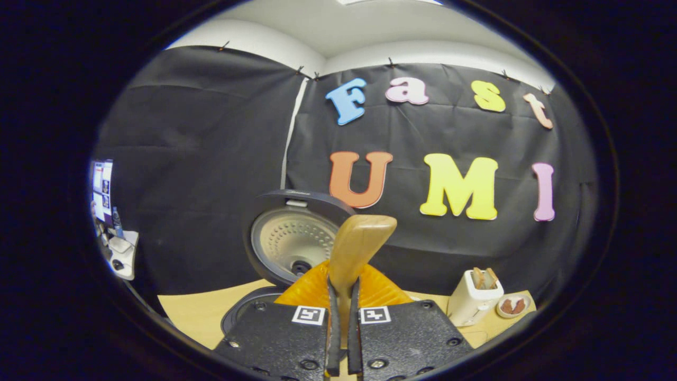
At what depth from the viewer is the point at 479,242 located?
19.52 inches

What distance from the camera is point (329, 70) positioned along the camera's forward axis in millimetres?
951

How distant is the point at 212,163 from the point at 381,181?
0.952m

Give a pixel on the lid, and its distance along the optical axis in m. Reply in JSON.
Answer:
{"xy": [291, 243], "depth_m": 0.268}

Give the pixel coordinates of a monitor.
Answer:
(103,185)

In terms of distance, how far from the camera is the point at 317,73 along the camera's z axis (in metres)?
0.962

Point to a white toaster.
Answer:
[474,296]

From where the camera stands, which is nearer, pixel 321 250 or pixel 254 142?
pixel 321 250

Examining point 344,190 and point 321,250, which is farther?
point 344,190

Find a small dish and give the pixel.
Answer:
(513,305)

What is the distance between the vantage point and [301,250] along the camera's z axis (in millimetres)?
274

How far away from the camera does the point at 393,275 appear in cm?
64.3

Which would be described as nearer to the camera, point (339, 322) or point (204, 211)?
point (339, 322)

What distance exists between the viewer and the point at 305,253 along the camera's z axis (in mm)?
276

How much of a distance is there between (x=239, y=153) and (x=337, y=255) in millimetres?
921

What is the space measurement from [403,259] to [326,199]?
23.05 inches

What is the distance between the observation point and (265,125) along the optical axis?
83.7 cm

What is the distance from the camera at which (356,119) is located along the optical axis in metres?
0.808

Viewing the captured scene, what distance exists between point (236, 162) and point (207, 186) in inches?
10.84

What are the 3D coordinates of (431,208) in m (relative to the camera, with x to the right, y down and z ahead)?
(0.383, 0.066, 0.628)

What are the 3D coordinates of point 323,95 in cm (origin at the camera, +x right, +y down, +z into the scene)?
(-9.8, -70.8, 90.4)
